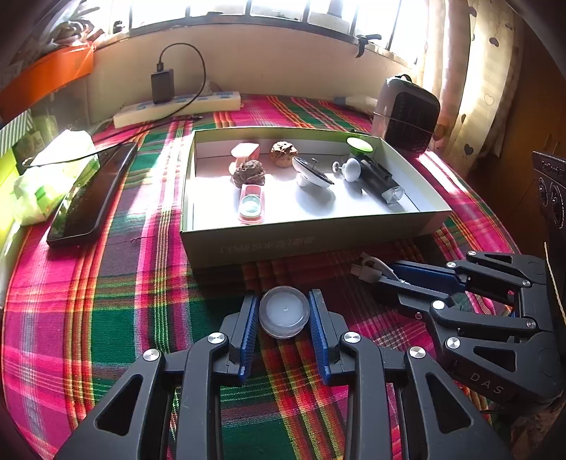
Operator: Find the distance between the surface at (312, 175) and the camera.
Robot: 0.186 m
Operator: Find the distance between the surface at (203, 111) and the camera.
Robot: 0.326 m
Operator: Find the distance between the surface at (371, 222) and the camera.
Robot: 0.145 m
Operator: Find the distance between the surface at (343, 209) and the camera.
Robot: 0.195 m
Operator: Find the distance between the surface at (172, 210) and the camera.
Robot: 0.166 m
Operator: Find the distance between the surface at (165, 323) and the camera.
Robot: 0.110 m
